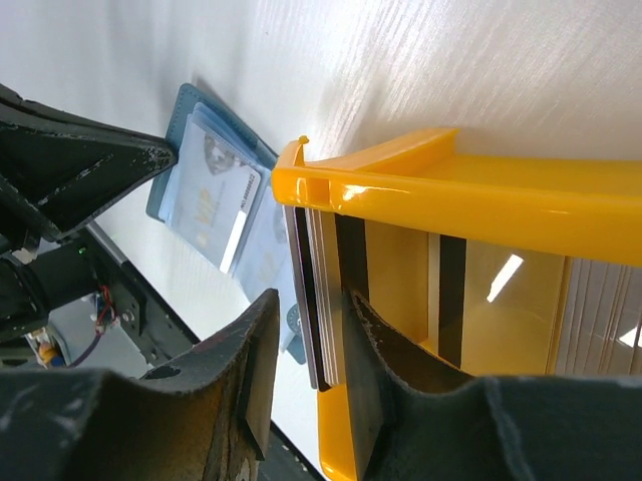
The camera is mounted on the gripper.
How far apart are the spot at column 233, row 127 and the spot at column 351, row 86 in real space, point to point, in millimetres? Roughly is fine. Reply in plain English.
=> 76 mm or so.
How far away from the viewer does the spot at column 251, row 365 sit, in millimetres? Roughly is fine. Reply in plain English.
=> Depth: 78 mm.
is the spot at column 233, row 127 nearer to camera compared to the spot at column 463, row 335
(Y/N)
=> N.
